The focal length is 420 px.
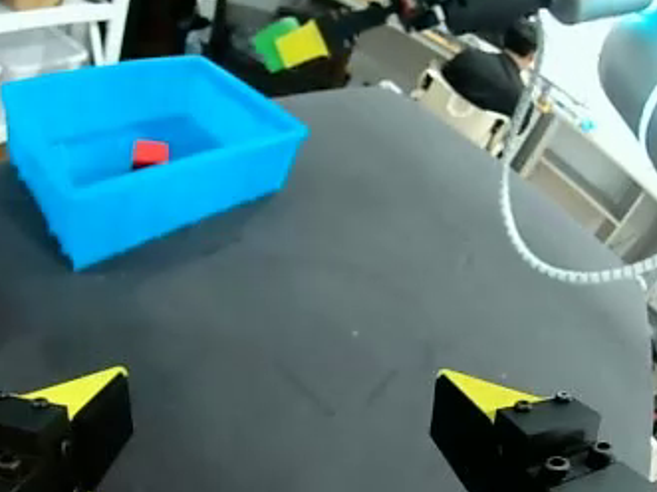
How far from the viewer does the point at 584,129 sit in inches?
82.23

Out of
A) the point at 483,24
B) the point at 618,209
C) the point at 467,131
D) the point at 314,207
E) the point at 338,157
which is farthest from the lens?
the point at 618,209

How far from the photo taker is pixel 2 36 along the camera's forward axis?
1027 mm

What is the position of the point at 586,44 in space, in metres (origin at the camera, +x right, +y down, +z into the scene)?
(1.829, -1.331, 2.244)

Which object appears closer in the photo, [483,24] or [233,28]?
[483,24]

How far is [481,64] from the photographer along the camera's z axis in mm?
1536

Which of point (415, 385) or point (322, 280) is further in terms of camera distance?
point (322, 280)

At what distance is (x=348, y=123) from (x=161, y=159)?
0.35 m

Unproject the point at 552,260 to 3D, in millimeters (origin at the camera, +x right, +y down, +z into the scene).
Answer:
(333, 26, 556)

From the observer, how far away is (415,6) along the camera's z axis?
0.710 feet

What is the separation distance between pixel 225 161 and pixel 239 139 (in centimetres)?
12.4

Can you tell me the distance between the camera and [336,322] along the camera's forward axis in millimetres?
316

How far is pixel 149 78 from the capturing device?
1.209ft

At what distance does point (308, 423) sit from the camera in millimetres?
244

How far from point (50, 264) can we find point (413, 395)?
0.901 ft

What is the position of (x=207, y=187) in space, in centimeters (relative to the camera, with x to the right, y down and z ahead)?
(-9.2, -4.5, 30.9)

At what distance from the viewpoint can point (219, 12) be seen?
1.03 meters

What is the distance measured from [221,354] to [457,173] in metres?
0.50

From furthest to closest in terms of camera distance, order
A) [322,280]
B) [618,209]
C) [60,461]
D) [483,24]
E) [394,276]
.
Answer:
[618,209], [394,276], [322,280], [483,24], [60,461]

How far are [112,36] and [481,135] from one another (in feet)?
5.11

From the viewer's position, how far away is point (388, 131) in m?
0.64

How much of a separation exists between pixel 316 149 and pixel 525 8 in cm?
32.8

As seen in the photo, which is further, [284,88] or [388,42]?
[388,42]
